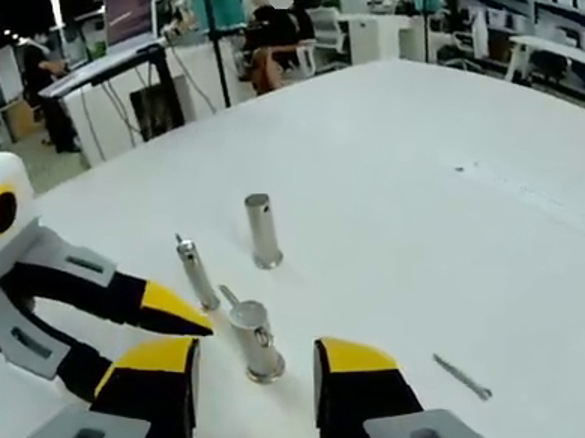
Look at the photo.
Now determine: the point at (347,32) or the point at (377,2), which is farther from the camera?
the point at (377,2)
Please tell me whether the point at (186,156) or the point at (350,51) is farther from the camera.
the point at (350,51)
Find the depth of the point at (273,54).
2.11 m
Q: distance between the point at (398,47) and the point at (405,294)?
3.68 m
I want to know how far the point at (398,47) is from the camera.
3.11 m
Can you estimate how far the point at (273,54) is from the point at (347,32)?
1.64 m
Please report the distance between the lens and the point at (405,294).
0.23 m
